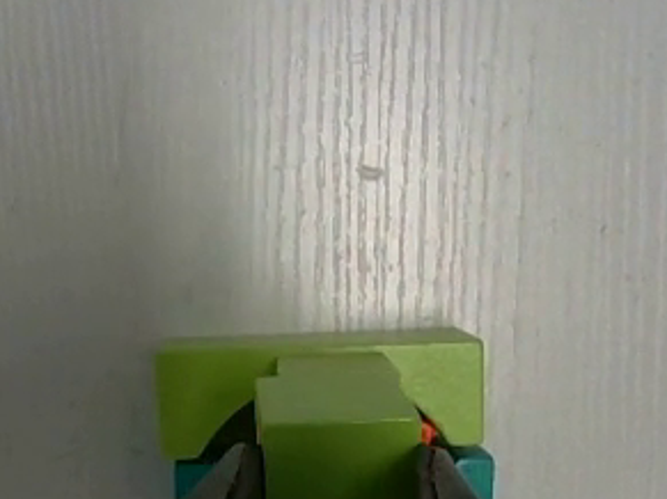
Q: What's the straight distance from the spot at 285,44 over to the spot at 665,232 in centimetres? Tell me briefly.
A: They're about 11.0 centimeters apart.
Q: I'd like the distance from the camera to the spot at 214,120. [centimetres] Tell me briefly.
A: That's 22.4 centimeters.
Q: Along the viewing direction, how far away is the spot at 285,44 in centimetres? Tell me briefly.
A: 22.5 centimeters.
Q: depth from camera for the spot at 665,232
[centimetres] Tell me briefly.
A: That's 23.7 centimeters.
Q: Tell me if the spot at 503,353 is beyond 10 centimeters from the camera. True or false?
A: True
Q: Camera-to-spot at 526,392 range in centimetres? Tell me briefly.
A: It's 23.4 centimeters away.
